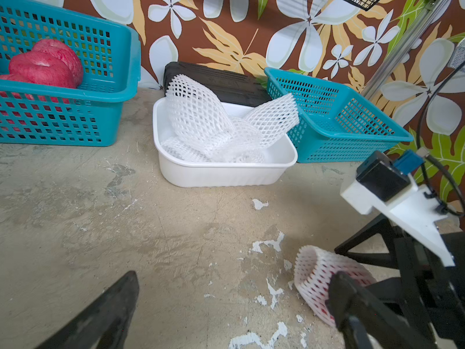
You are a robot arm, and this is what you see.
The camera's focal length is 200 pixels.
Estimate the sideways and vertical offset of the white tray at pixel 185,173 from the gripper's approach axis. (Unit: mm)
You'd move 70 millimetres to the left and 37 millimetres down.
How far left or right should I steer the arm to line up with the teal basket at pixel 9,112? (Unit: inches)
About 10.3 inches to the left.
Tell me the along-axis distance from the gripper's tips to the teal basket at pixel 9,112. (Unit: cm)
The teal basket at pixel 9,112 is 16.8 centimetres ahead.
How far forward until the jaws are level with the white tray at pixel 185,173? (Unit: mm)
Approximately 181 millimetres.
